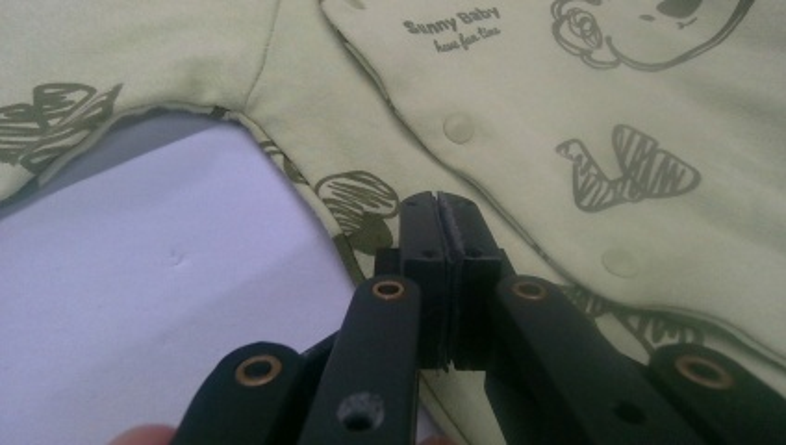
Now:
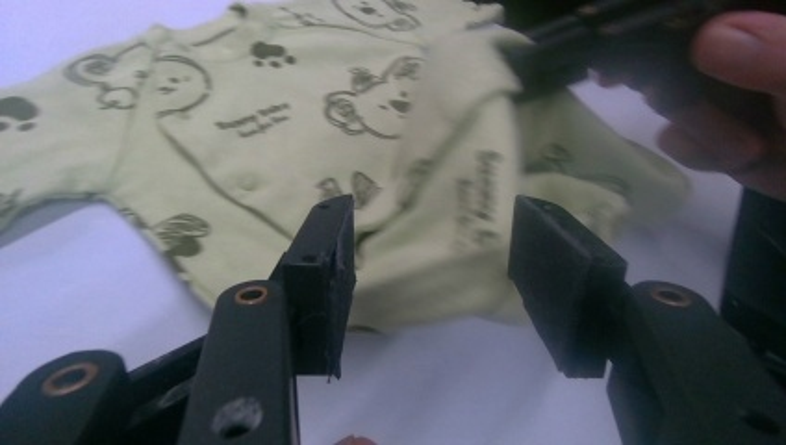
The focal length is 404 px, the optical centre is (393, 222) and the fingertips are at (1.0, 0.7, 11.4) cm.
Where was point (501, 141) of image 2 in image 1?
out of view
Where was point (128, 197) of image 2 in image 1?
[275, 124]
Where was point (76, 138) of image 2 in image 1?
[202, 14]
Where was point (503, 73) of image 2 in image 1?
out of view
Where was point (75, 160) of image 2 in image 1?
[199, 49]
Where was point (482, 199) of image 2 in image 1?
out of view
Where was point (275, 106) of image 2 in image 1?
[480, 11]
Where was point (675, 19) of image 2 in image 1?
out of view
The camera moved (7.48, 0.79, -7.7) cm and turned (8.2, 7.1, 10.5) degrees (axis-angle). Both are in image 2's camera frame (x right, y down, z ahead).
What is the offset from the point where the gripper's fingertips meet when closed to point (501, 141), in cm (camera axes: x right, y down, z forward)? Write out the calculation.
In image 1: out of view, so can't triangulate
Estimated depth ≈ 12.9 cm
Right of the camera = (x - centre x) × depth / focal length = (501 - 393) × 12.9 / 404 = 3.4 cm
Down from the camera = (y - centre y) × depth / focal length = (141 - 222) × 12.9 / 404 = -2.6 cm
Offset = (right, down, depth) - fingertips = (3.4, -2.6, 12.9) - (1.0, 0.7, 11.4) = (2.4, -3.3, 1.5) cm
Would the fingertips close on that exact spot? no
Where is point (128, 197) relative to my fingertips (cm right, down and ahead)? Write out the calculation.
In image 1: (275, 124)
Lens distortion: small
Corrected for the turn = (275, 124) rotated by (-8.2, -7.1, -10.5) degrees = (210, 208)
Shift in x = 210 - 128 = 82 px
Pixels from centre = 210 - 393 = -183 px
Depth = (focal length × move right - pixels from centre × move ahead) / shift = (404 × 7.48 - (-183) × (-7.7)) / 82 = (3021.92 - 1409.1) / 82 = 1612.82 / 82 = 19.7 cm
Right of the camera = (x - centre x) × depth / focal length = (128 - 393) × 19.7 / 404 = -12.9 cm
Down from the camera = (y - centre y) × depth / focal length = (197 - 222) × 19.7 / 404 = -1.2 cm
Offset = (right, down, depth) - fingertips = (-12.9, -1.2, 19.7) - (1.0, 0.7, 11.4) = (-13.9, -1.9, 8.3) cm
Would the fingertips close on that exact spot? no
